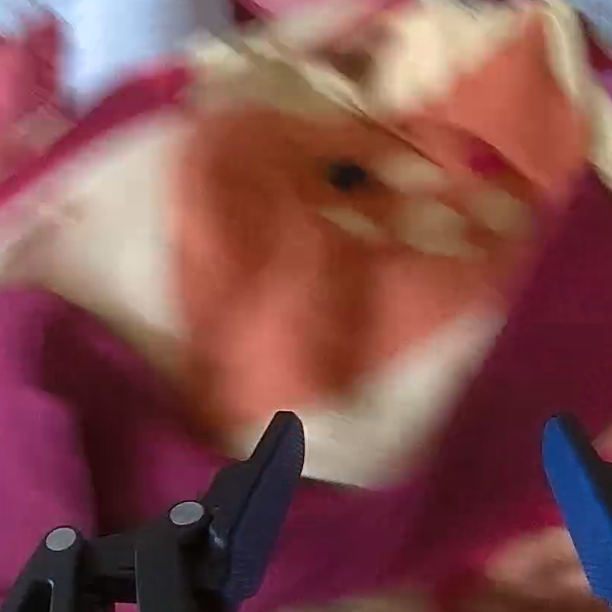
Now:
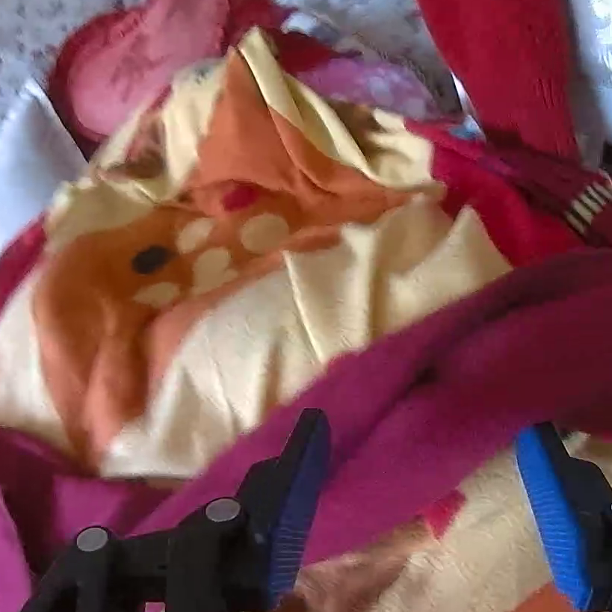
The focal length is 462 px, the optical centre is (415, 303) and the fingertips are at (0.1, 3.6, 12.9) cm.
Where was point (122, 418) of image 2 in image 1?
[310, 383]
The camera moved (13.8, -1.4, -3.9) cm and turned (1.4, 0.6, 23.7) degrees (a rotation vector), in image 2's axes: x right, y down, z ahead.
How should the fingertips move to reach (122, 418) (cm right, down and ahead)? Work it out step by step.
In image 1: (310, 383)
Lens distortion: too large to triangulate
Depth by eye ≈ 21.3 cm
Right of the camera ≈ -16.3 cm
Down from the camera ≈ 6.4 cm
From the fingertips = (right, down, depth) - fingertips = (-16.3, 6.4, 21.3) - (0.1, 3.6, 12.9) = (-16.4, 2.8, 8.4) cm
Would the fingertips close on that exact spot? no
